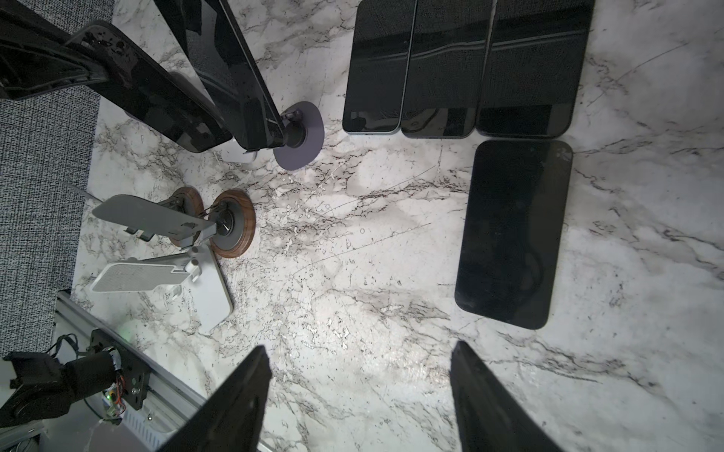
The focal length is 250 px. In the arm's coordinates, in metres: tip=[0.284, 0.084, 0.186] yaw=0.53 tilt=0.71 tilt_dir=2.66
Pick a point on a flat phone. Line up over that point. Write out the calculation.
Flat phone: pixel (513, 234)
Going straight down, the gripper lands at: (422, 289)
Offset right in the image ~ 0.080 m
Offset up in the image ~ 0.049 m
Image right, in the arm's axes = (cos(yaw), sin(yaw)) = (cos(0.53), sin(0.53)) = (0.863, 0.506)
Image up, in the arm's axes = (-sin(yaw), cos(yaw)) = (-0.506, 0.863)
Move = offset right * image right + offset up * image up = 0.080 * (0.863, 0.506) + 0.049 * (-0.506, 0.863) = (0.044, 0.083) m
Target = tip + move = (0.284, 0.084) + (0.044, 0.083) = (0.328, 0.167) m
Length of the move = sqrt(0.044**2 + 0.083**2) = 0.094 m
Already lined up (within 0.02 m)? 0.094 >= 0.02, so no
